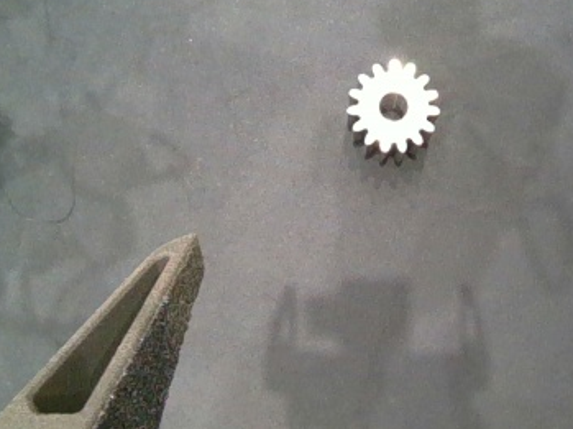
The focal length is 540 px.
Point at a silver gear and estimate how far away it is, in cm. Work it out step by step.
Location: (393, 87)
Edges: (380, 64), (406, 151)
Size in pixels = √((406 - 380)² + (151 - 64)²) = 91 px
Physical size ≈ 4.9 cm
Distance = focal length × physical size / size in pixels = 540 × 4.9 / 91 = 29.1 cm
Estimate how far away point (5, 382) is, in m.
0.315
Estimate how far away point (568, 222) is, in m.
0.319
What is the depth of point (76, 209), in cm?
31.6
